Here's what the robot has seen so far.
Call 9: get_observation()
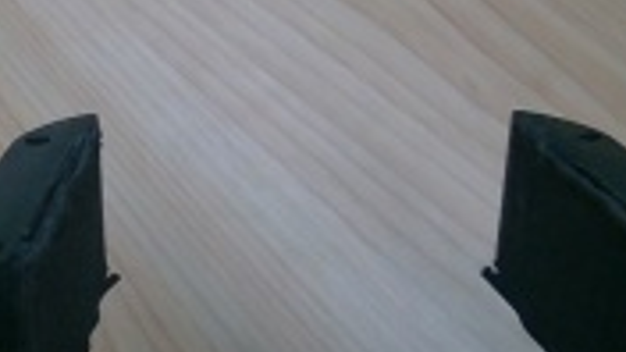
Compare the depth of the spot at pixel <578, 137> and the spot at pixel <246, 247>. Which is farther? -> The spot at pixel <246, 247>, it's more distant.
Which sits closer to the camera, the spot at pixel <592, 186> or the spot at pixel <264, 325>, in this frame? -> the spot at pixel <592, 186>
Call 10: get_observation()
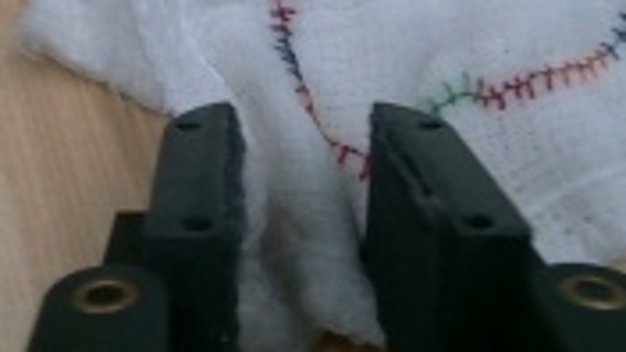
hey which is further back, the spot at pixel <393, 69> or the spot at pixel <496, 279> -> I think the spot at pixel <393, 69>.
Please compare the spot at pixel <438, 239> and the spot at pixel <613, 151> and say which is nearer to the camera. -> Closer: the spot at pixel <438, 239>
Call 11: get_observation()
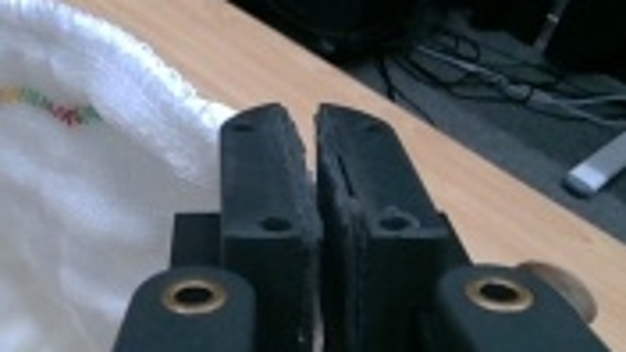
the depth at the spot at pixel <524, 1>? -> About 226.8 centimeters from the camera.
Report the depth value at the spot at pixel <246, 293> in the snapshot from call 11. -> About 7.0 centimeters.
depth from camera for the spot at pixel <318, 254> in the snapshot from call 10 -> 9.4 centimeters or so.
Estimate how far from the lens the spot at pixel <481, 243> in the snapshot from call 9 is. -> About 16.2 centimeters.
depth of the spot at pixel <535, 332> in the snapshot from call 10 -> The spot at pixel <535, 332> in the snapshot from call 10 sits about 6.9 centimeters away.
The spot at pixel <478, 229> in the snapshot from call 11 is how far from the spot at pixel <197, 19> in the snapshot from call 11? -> Just about 27.8 centimeters.
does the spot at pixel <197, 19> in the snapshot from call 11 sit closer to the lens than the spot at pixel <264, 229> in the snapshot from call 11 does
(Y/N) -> N
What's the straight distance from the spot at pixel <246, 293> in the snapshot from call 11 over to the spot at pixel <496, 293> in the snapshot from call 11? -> approx 2.3 centimeters
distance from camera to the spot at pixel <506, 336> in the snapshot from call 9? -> About 15.4 centimeters from the camera.
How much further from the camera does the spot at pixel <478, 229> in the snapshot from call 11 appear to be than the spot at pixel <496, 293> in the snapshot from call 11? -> The spot at pixel <478, 229> in the snapshot from call 11 is 42.0 centimeters farther back.
